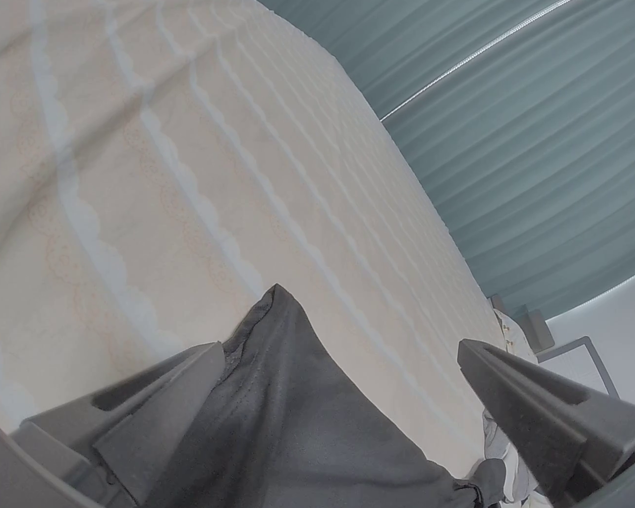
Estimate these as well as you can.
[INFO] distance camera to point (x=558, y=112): 844 millimeters
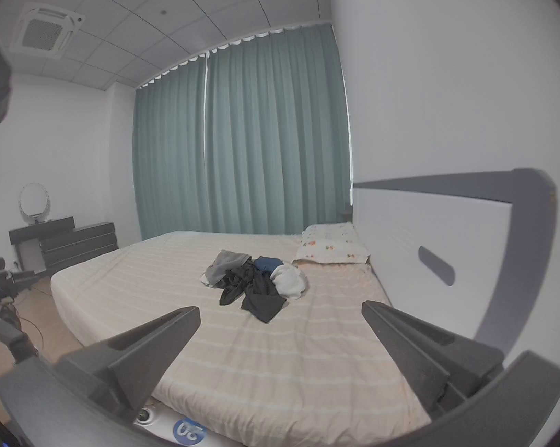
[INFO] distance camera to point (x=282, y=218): 1977 millimeters
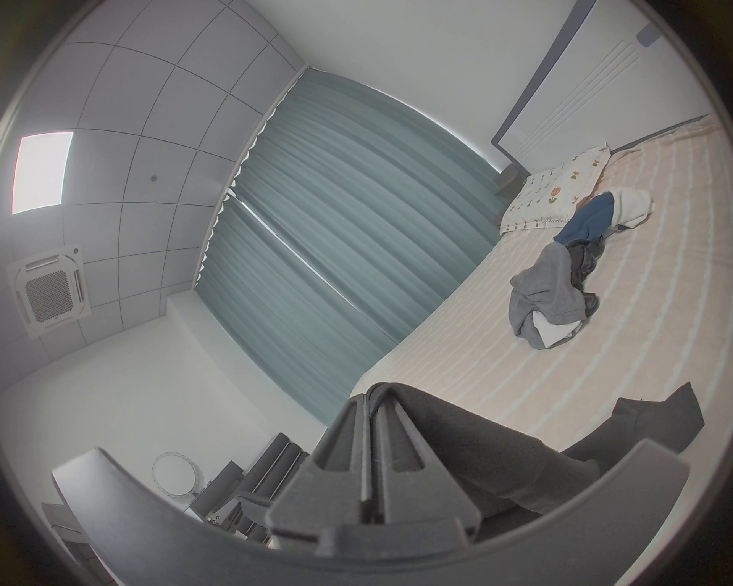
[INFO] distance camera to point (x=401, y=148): 1392 millimeters
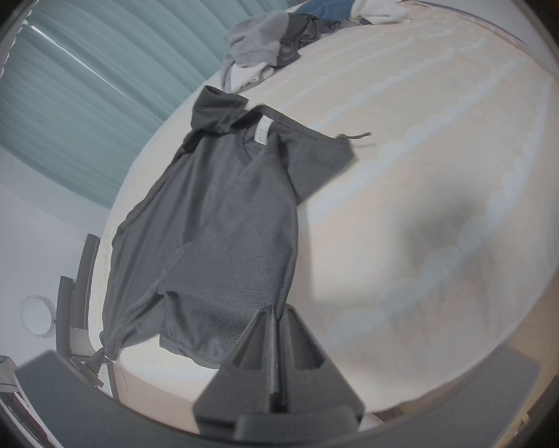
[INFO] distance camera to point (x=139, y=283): 189 millimeters
